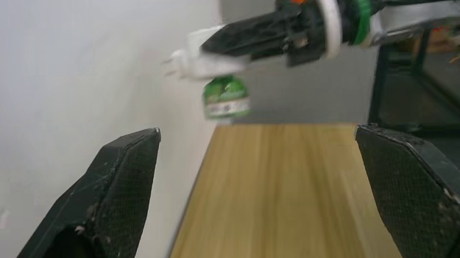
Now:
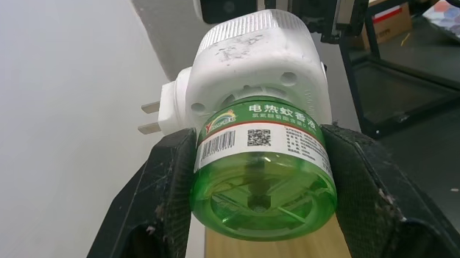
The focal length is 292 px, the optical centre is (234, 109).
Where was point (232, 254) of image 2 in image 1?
[223, 170]
